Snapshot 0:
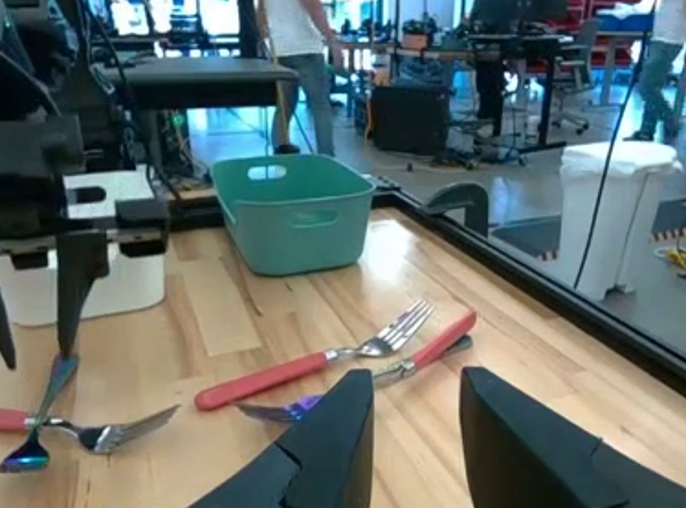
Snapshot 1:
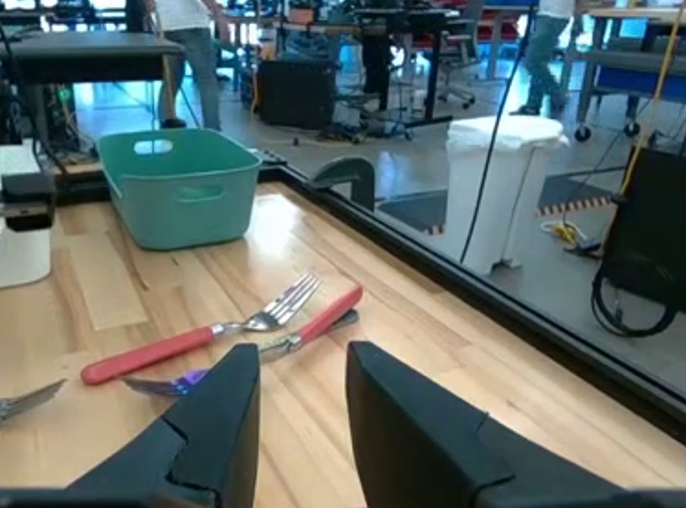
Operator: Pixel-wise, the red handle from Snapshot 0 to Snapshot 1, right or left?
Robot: left
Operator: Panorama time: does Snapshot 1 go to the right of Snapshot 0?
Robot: yes
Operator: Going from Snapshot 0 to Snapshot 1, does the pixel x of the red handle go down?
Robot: yes
